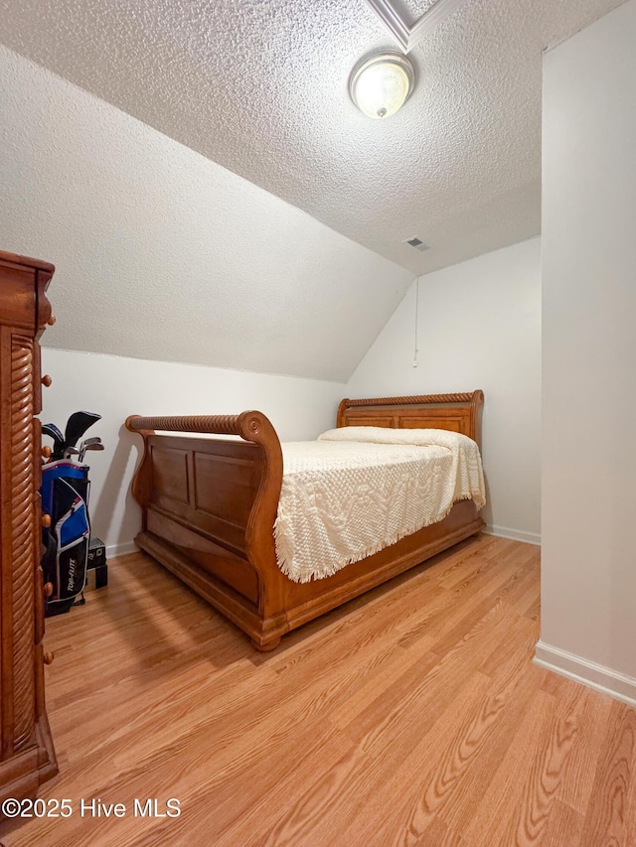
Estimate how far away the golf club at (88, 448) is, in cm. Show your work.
Endpoints: (78, 459), (103, 445)
Real size ≈ 15.5 cm
Size in pixels = √((103 - 78)² + (459 - 445)²) = 29 px
Focal length ≈ 350 px
Distance from the camera = focal length × real size / size in pixels = 350 × 15.5 / 29 = 187.1 cm
